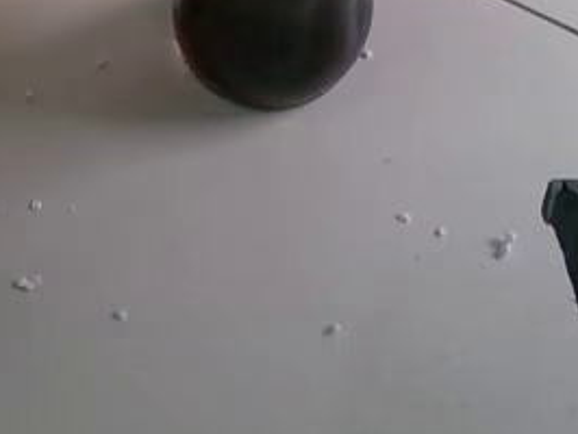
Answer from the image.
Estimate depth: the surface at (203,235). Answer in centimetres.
The surface at (203,235) has a depth from the camera of 22.4 centimetres.
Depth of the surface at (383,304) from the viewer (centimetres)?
The depth of the surface at (383,304) is 22.0 centimetres.
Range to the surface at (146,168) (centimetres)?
From the lens, the surface at (146,168) is about 23.0 centimetres away.
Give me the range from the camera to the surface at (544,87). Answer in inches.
The estimated depth of the surface at (544,87) from the camera is 10.3 inches.
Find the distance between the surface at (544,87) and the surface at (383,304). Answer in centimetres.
A string stretched from the surface at (544,87) to the surface at (383,304) would measure 8.8 centimetres.
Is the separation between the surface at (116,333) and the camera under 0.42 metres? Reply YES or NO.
YES
